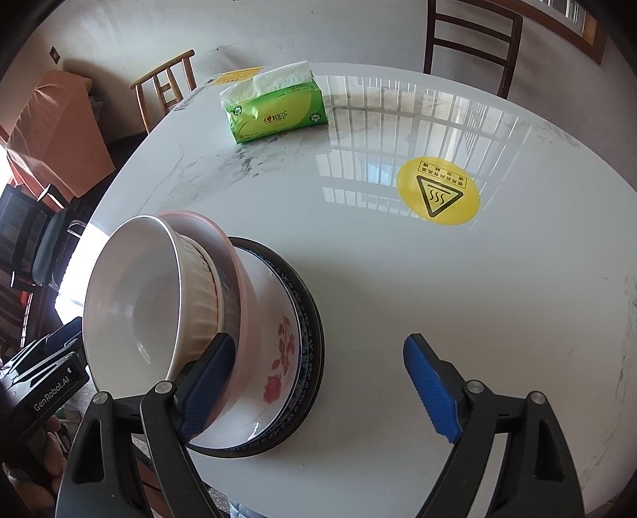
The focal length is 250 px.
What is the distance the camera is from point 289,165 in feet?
0.951

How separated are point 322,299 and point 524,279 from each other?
8.28 inches

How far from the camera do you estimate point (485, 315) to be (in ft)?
0.604

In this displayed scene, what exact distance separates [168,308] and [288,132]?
0.928ft

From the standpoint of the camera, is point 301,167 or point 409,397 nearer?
point 409,397

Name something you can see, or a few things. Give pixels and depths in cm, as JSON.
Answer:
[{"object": "yellow hot-surface sticker", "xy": [438, 192], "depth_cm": 24.3}, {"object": "white bowl", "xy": [135, 310], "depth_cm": 14.7}]

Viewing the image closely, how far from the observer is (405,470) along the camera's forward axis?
0.141 metres

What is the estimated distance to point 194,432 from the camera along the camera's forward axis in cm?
6.0

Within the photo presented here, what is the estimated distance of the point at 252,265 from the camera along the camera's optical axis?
0.636ft

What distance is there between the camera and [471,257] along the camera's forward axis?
208 millimetres

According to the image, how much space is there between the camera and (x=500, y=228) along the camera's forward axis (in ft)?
0.705

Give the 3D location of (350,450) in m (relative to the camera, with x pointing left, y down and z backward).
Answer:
(-0.027, 0.157, -0.158)

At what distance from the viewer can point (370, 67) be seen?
0.391m

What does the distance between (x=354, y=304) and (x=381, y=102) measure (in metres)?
0.317

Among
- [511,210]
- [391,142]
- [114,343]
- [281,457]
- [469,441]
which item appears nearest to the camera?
[469,441]

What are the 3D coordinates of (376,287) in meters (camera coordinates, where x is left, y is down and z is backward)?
(-0.051, 0.025, -0.212)

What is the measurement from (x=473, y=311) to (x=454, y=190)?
0.137 metres

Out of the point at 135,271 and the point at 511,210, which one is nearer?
the point at 135,271
